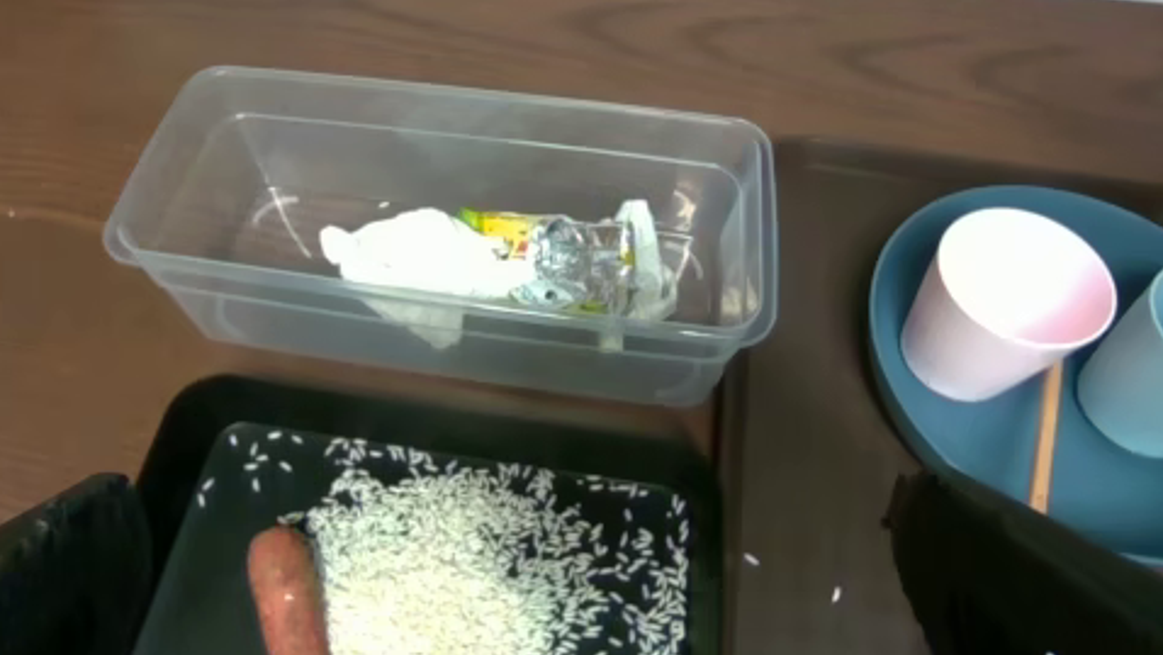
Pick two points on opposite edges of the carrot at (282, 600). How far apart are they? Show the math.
True size ≈ 2.9 cm
Edge pixels: (256, 606), (323, 593)
Size in the image = √((323 − 256)² + (606 − 593)²) = 68 px
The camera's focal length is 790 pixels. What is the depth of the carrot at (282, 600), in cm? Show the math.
Distance from the camera = focal length × true size / size in the image = 790 × 2.9 / 68 = 33.7 cm
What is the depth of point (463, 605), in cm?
36.3
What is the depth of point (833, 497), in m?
0.39
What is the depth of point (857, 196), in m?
0.50
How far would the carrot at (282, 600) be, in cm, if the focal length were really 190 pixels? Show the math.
Distance from the camera = focal length × true size / size in the image = 190 × 2.9 / 68 = 8.1 cm
